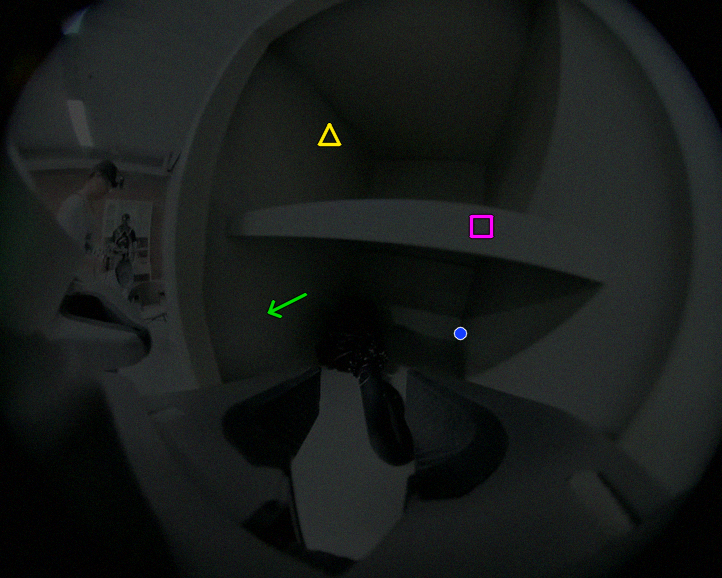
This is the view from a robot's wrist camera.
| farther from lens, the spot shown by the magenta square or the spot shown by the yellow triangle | the spot shown by the yellow triangle |
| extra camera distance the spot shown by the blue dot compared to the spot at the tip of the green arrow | 15 cm |
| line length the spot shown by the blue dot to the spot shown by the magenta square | 37 cm |
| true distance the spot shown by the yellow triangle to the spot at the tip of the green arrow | 30 cm |
